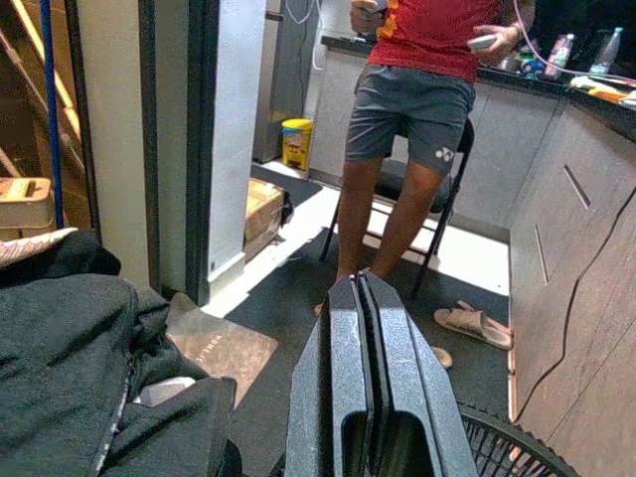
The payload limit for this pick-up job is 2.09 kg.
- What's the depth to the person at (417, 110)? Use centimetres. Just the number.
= 108.8
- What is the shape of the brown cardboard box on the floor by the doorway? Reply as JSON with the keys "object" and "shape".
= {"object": "cardboard box", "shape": "rectangular"}
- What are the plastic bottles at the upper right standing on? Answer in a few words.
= On the dark countertop
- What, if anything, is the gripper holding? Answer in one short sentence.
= The gripper does not appear to be holding anything.
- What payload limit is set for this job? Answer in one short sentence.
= The payload limit is 2.09 kg.
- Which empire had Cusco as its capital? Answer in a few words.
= The Inca Empire
